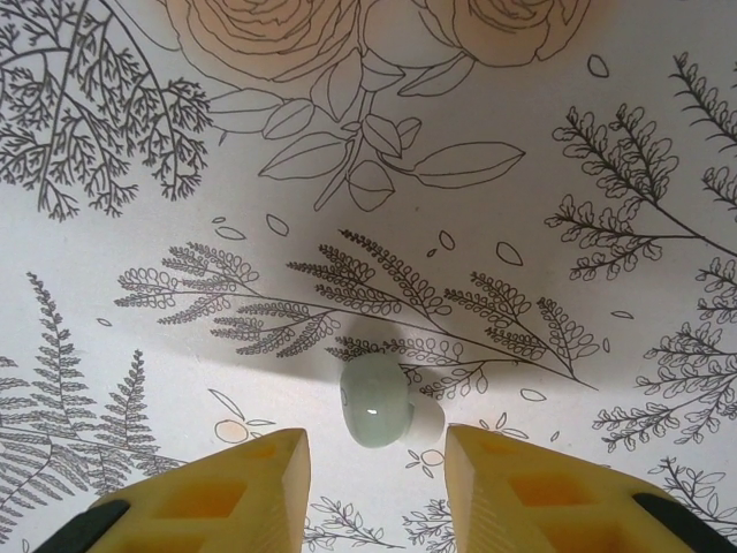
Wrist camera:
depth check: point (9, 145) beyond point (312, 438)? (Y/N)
N.
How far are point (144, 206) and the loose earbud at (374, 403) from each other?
0.064 meters.
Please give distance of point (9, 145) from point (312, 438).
0.092 meters.
